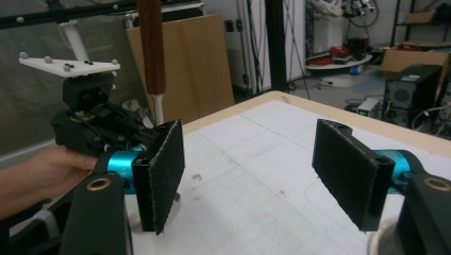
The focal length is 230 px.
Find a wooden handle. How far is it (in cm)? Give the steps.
Position in the image: (152, 32)
Edges: (142, 47), (162, 46)
Span in pixels = √((162 − 142)² + (47 − 46)²) = 20 px
True span ≈ 1.1 cm
Distance from the camera = focal length × true span / span in pixels = 230 × 1.1 / 20 = 12.7 cm
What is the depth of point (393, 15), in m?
2.778
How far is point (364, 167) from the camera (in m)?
0.070
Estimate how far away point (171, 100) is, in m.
1.912
